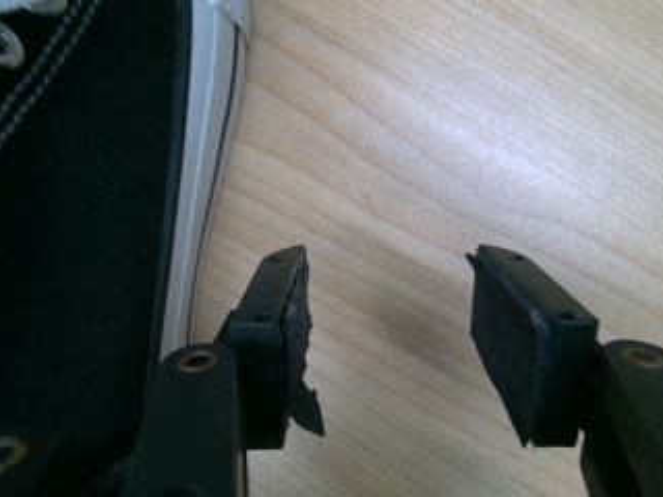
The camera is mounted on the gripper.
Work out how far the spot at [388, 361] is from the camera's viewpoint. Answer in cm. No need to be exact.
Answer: 14
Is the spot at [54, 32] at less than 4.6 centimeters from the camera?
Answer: No.
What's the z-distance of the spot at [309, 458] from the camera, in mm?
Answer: 138
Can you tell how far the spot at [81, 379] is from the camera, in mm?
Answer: 97
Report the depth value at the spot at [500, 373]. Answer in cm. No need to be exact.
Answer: 8
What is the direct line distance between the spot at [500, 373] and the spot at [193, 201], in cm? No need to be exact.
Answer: 9
